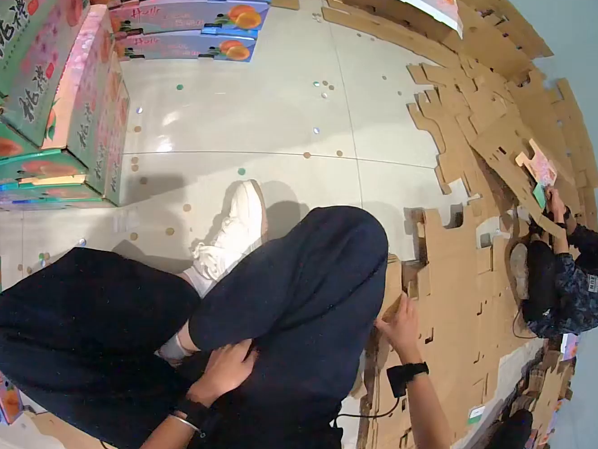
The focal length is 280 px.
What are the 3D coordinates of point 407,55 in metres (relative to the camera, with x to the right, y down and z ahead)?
(0.428, -0.630, 0.848)

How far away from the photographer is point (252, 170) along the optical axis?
1.883 feet

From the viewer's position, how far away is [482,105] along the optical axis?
0.97 meters

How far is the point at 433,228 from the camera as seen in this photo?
68.4 centimetres

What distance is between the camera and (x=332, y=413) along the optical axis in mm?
433

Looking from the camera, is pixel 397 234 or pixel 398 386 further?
pixel 397 234

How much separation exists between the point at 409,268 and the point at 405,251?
0.162ft

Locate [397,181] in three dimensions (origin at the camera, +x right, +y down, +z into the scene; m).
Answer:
(0.270, -0.116, 0.713)

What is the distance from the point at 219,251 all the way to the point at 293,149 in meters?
0.30

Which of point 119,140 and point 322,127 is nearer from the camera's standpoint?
point 119,140

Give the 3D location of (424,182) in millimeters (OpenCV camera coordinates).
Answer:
(372, -121, 751)

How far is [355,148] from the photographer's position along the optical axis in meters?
0.67

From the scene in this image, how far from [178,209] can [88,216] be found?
0.20 meters

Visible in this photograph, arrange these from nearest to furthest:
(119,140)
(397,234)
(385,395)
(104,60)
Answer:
1. (104,60)
2. (119,140)
3. (385,395)
4. (397,234)

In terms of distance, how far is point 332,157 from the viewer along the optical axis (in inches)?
25.44

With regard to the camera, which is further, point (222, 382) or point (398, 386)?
point (398, 386)

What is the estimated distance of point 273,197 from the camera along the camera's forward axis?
586 mm

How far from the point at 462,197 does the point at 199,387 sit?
91.5 cm

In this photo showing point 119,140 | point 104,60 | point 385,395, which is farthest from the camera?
point 385,395

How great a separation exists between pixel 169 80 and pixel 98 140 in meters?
0.29

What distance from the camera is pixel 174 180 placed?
1.670ft

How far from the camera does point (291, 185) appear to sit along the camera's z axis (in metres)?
0.60

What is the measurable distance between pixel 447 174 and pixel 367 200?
1.182ft
